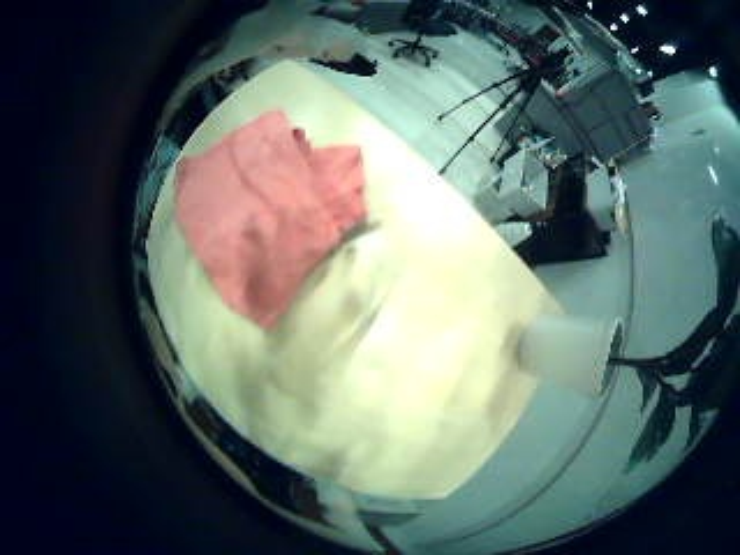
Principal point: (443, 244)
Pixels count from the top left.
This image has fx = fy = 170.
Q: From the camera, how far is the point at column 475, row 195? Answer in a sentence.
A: The z-distance from the camera to the point at column 475, row 195 is 136.0 centimetres.
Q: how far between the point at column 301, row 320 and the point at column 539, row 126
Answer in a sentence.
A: From the point at column 301, row 320 to the point at column 539, row 126 it is 212.6 centimetres.
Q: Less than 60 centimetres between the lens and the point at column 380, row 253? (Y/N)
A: Y
